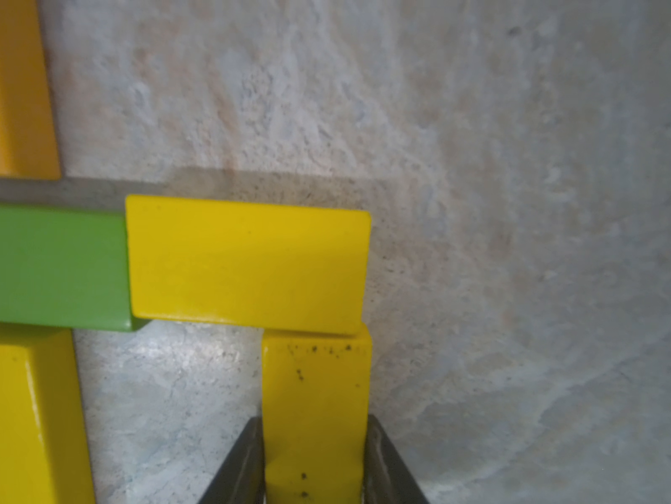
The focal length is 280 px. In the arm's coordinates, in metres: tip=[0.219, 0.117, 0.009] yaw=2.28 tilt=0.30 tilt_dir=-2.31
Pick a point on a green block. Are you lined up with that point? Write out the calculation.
Green block: at (22, 266)
Spot straight below the gripper: (312, 427)
Gap right in the picture ≈ -0.076 m
Gap up in the picture ≈ 0.053 m
Picture right, in the arm's axes = (cos(yaw), sin(yaw)) = (cos(2.28), sin(2.28)) = (-0.651, 0.759)
Picture up, in the arm's axes = (-sin(yaw), cos(yaw)) = (-0.759, -0.651)
Move = gap right * picture right + gap up * picture up = -0.076 * (-0.651, 0.759) + 0.053 * (-0.759, -0.651) = (0.009, -0.092) m
New position = tip + move = (0.219, 0.117) + (0.009, -0.092) = (0.228, 0.025) m
Length of the move = sqrt(0.009^2 + (-0.092)^2) = 0.092 m
Lined up (within 0.02 m)? 0.092 >= 0.02, so no
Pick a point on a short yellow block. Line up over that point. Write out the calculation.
Short yellow block: at (246, 266)
Spot straight below the gripper: (312, 427)
Gap right in the picture ≈ -0.017 m
Gap up in the picture ≈ 0.054 m
Picture right, in the arm's axes = (cos(yaw), sin(yaw)) = (cos(2.28), sin(2.28)) = (-0.651, 0.759)
Picture up, in the arm's axes = (-sin(yaw), cos(yaw)) = (-0.759, -0.651)
Move = gap right * picture right + gap up * picture up = -0.017 * (-0.651, 0.759) + 0.054 * (-0.759, -0.651) = (-0.030, -0.048) m
New position = tip + move = (0.219, 0.117) + (-0.030, -0.048) = (0.189, 0.069) m
Length of the move = sqrt((-0.030)^2 + (-0.048)^2) = 0.057 m
Lined up already (within 0.02 m)? 0.057 >= 0.02, so no
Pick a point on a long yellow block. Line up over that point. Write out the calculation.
Long yellow block: at (317, 383)
Spot straight below the gripper: (312, 427)
Gap right in the picture ≈ 0.001 m
Gap up in the picture ≈ 0.023 m
Picture right, in the arm's axes = (cos(yaw), sin(yaw)) = (cos(2.28), sin(2.28)) = (-0.651, 0.759)
Picture up, in the arm's axes = (-sin(yaw), cos(yaw)) = (-0.759, -0.651)
Move = gap right * picture right + gap up * picture up = 0.001 * (-0.651, 0.759) + 0.023 * (-0.759, -0.651) = (-0.018, -0.014) m
New position = tip + move = (0.219, 0.117) + (-0.018, -0.014) = (0.201, 0.103) m
Length of the move = sqrt((-0.018)^2 + (-0.014)^2) = 0.023 m
Lined up already (within 0.02 m)? 0.023 >= 0.02, so no
